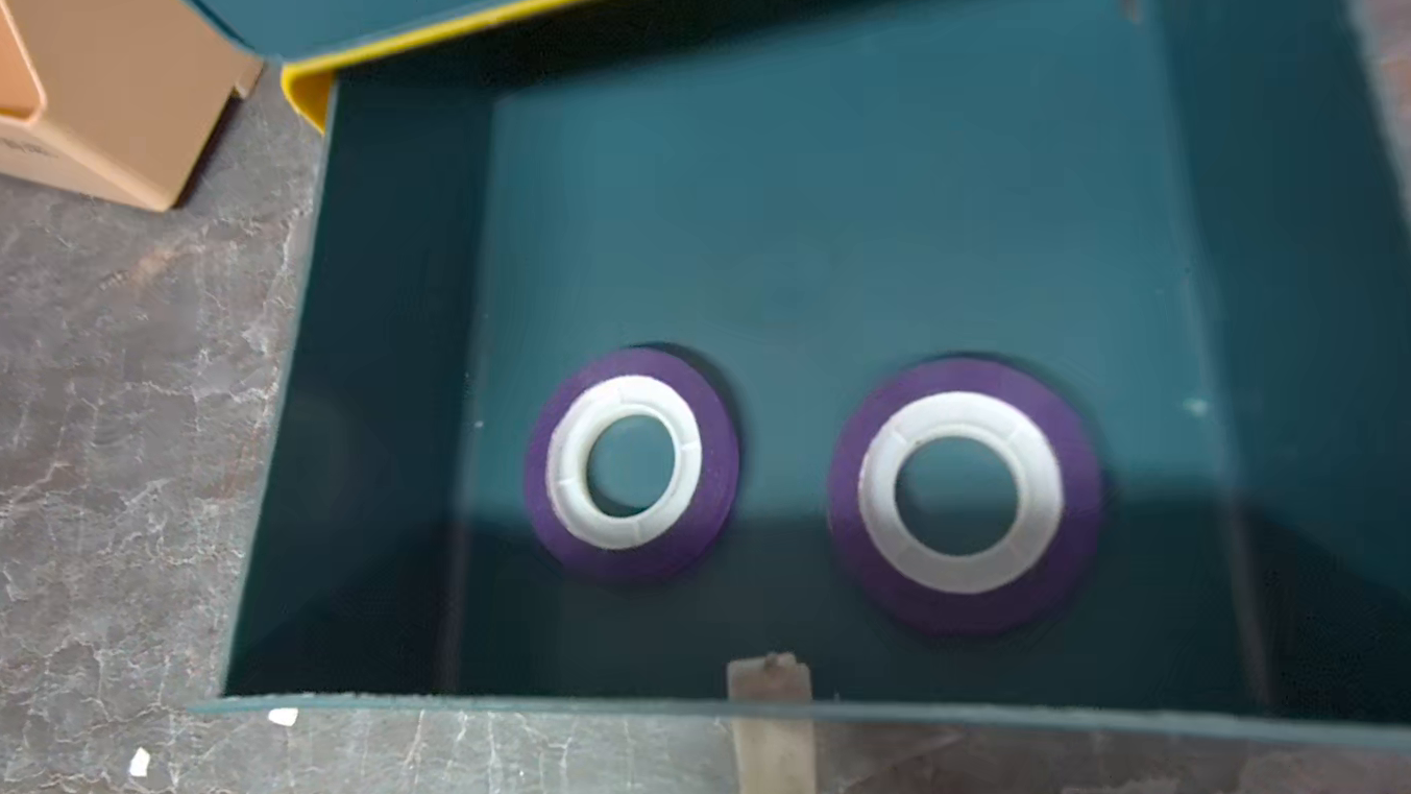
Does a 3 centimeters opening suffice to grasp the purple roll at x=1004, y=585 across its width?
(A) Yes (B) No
(B) No
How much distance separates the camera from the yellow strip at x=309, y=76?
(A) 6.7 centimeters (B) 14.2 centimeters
(B) 14.2 centimeters
